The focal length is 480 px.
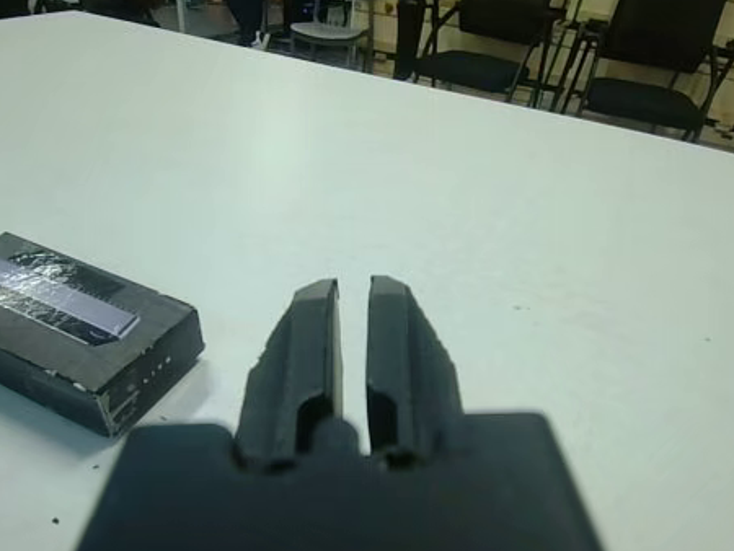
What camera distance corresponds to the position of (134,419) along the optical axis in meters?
0.186

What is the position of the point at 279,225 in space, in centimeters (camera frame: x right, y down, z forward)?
(-5.9, -3.3, 32.6)

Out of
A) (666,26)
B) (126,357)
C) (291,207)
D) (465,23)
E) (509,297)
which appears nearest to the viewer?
(126,357)

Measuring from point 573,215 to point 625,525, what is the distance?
25.9cm

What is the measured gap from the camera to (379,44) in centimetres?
295.3

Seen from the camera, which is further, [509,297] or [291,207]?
[291,207]

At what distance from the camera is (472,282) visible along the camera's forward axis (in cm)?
29.6

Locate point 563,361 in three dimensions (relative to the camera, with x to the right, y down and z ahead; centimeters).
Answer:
(10.0, 4.4, 24.6)

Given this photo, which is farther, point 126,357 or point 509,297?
point 509,297

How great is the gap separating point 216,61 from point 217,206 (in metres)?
0.398

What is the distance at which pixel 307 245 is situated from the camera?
30.9 cm

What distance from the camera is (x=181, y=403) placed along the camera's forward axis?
0.198m

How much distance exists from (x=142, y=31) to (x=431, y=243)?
2.149ft

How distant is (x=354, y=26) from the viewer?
3086mm

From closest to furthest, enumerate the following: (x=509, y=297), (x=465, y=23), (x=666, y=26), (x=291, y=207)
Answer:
1. (x=509, y=297)
2. (x=291, y=207)
3. (x=666, y=26)
4. (x=465, y=23)

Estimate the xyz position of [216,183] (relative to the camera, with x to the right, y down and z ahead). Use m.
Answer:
(-0.114, -0.069, 0.366)

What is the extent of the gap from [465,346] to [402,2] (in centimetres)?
254.4

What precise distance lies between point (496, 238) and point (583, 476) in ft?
0.609

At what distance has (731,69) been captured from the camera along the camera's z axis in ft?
7.899

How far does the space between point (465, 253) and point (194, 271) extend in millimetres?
170

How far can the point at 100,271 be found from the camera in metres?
0.219

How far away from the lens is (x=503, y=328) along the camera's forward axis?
0.263m
